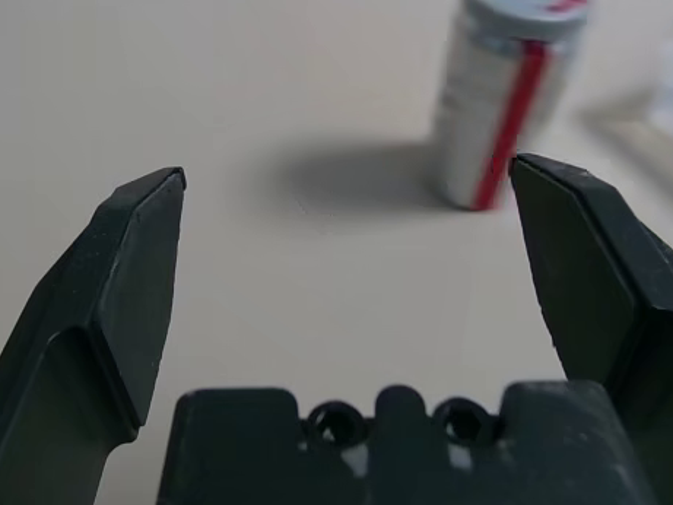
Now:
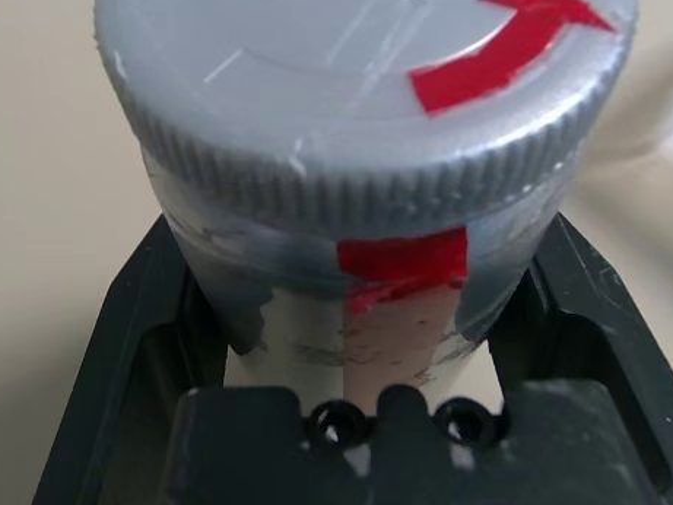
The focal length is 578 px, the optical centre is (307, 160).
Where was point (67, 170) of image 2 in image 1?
[321, 106]
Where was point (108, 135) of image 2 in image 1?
[340, 93]
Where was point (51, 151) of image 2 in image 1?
[311, 96]
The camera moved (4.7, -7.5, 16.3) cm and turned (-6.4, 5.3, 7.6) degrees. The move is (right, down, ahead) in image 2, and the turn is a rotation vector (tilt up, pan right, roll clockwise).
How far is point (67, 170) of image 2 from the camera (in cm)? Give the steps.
In image 1: (321, 106)
Lens distortion: small
Corrected for the turn = (321, 106) rotated by (6.4, -5.3, -7.6) degrees = (256, 42)
Disparity in x = 256 - 67 = 189 px
Pixels from centre = 256 - 307 = -51 px
Depth = (focal length · move right - pixels from centre · move ahead) / disparity = (578 · 4.7 - (-51) · 16.3) / 189 = (2716.6 - (-831.3)) / 189 = 3547.9 / 189 = 18.8 cm
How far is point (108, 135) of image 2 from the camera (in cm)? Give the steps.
In image 1: (340, 93)
Lens distortion: small
Corrected for the turn = (340, 93) rotated by (6.4, -5.3, -7.6) degrees = (273, 26)
Disparity in x = 273 - 108 = 165 px
Pixels from centre = 273 - 307 = -34 px
Depth = (focal length · move right - pixels from centre · move ahead) / disparity = (578 · 4.7 - (-34) · 16.3) / 165 = (2716.6 - (-554.2)) / 165 = 3270.8 / 165 = 19.8 cm
